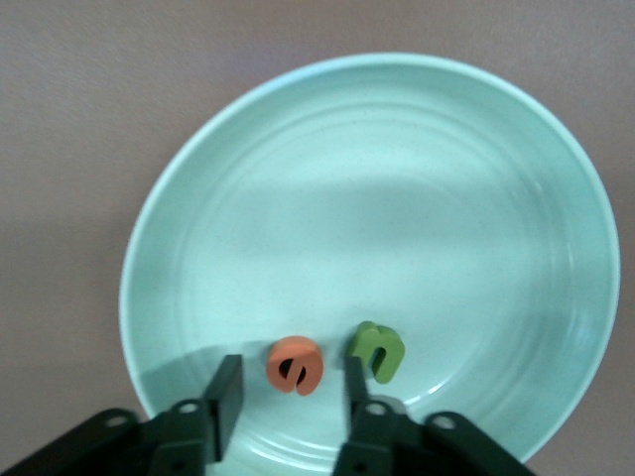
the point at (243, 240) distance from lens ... 15.8 cm
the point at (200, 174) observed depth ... 13.8 cm
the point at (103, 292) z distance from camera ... 16.5 cm
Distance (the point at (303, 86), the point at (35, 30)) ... 10.2 cm
